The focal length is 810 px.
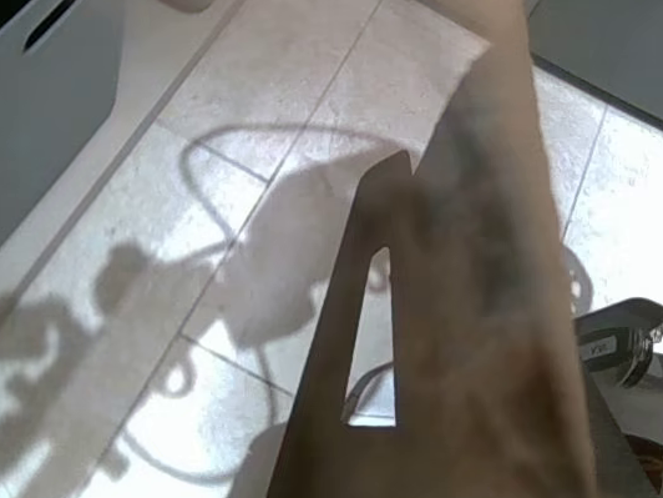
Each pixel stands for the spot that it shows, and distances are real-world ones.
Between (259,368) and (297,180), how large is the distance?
0.224 m

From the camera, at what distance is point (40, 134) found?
68.9 centimetres

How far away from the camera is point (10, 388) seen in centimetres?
74.3

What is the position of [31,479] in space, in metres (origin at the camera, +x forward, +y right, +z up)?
(0.714, -0.260, -0.199)

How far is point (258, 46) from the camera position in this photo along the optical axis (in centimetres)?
98.3

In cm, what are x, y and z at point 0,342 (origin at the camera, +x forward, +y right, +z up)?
(75.9, -30.6, -8.6)

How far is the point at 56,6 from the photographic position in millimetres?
590

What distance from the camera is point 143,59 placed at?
35.12 inches

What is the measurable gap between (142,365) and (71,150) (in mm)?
221

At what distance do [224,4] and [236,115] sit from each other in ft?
0.520

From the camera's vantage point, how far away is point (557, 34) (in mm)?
983

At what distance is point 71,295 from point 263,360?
19.7cm

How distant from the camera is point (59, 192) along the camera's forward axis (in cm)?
80.2

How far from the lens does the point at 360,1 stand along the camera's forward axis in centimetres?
106.0

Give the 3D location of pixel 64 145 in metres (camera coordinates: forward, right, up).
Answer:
(0.763, -0.251, 0.098)

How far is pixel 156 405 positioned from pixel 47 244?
0.610ft

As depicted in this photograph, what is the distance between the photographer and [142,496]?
2.392 ft
